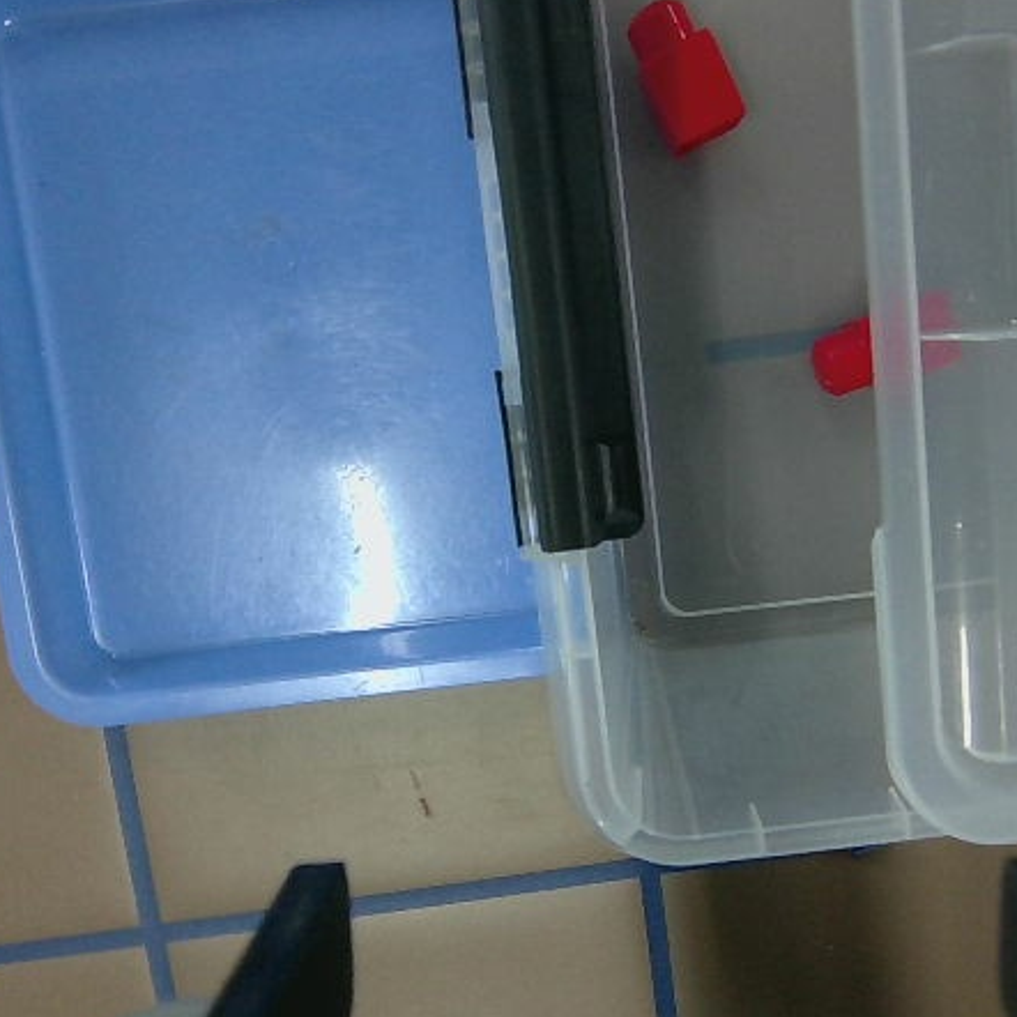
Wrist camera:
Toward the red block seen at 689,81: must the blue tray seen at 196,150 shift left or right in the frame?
Right
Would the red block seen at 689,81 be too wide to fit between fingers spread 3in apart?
No
